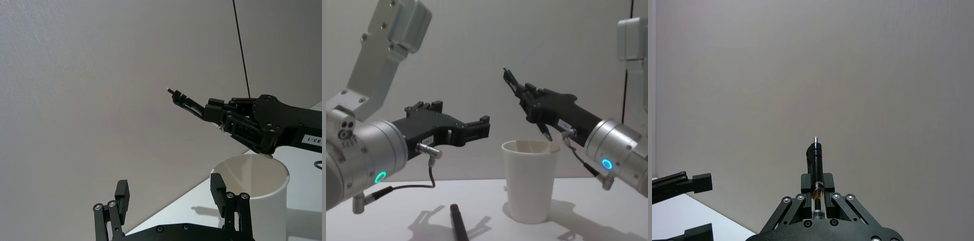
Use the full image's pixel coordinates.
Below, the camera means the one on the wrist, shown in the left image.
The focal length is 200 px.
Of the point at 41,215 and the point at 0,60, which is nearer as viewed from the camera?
the point at 0,60

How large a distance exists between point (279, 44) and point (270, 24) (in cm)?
6.0

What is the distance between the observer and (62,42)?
0.268m

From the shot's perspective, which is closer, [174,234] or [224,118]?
[174,234]

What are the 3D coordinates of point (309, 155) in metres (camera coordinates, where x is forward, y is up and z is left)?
(0.415, -0.079, -0.313)

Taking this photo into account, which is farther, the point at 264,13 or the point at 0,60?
the point at 264,13

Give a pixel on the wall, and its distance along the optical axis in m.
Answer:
(75,75), 0.282 m

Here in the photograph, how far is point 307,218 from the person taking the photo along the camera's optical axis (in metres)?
0.285

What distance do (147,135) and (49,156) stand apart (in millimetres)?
155

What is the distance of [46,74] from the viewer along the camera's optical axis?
265mm

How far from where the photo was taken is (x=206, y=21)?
1.233 ft

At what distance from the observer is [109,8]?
0.292 m

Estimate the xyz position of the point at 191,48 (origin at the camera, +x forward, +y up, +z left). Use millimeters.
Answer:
(369, 129, -56)

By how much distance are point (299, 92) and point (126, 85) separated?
51.4cm

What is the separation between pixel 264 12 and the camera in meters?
0.445

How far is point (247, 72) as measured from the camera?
0.449m

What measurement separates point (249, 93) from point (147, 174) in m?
0.299

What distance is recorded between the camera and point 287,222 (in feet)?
0.947
